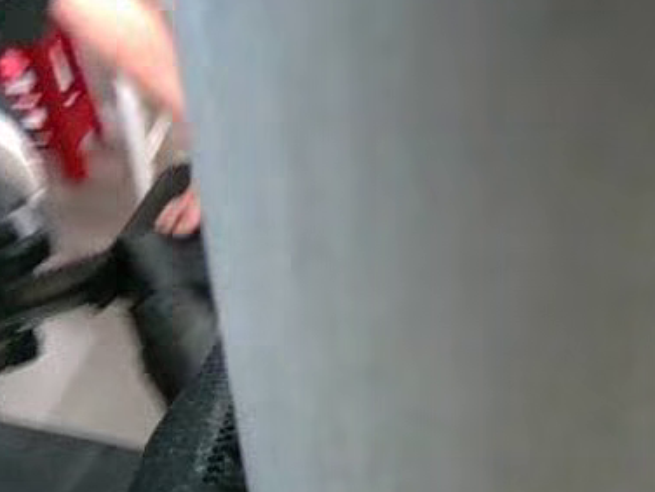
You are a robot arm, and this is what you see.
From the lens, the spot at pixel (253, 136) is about 2.0 inches away.
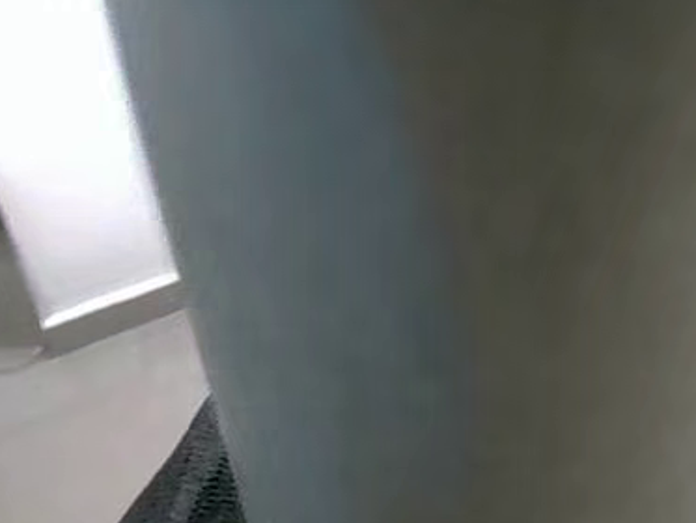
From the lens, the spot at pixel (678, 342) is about 1.7 inches away.
